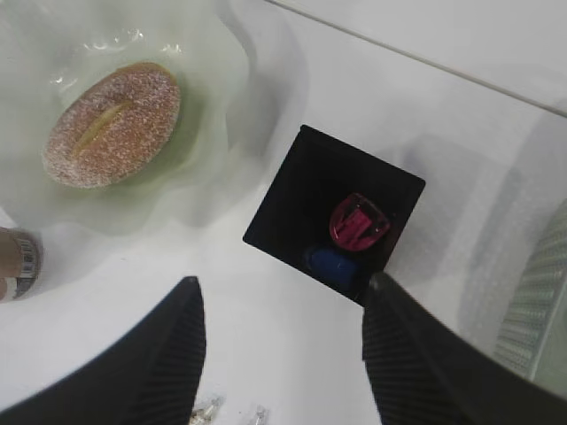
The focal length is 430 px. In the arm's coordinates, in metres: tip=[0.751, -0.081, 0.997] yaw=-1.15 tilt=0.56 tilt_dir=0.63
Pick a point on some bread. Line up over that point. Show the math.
Bread: at (119, 124)
Spot straight below the gripper: (312, 262)
Error right in the picture ≈ -0.129 m
Error up in the picture ≈ 0.096 m
Picture right, in the arm's axes = (cos(yaw), sin(yaw)) = (cos(-1.15), sin(-1.15)) = (0.408, -0.913)
Picture up, in the arm's axes = (-sin(yaw), cos(yaw)) = (0.913, 0.408)
Move = error right * picture right + error up * picture up = -0.129 * (0.408, -0.913) + 0.096 * (0.913, 0.408) = (0.035, 0.157) m
Goal = tip + move = (0.751, -0.081) + (0.035, 0.157) = (0.786, 0.076) m
Length of the move = sqrt(0.035^2 + 0.157^2) = 0.161 m
Lined up before moving (within 0.02 m)? 0.161 >= 0.02, so no
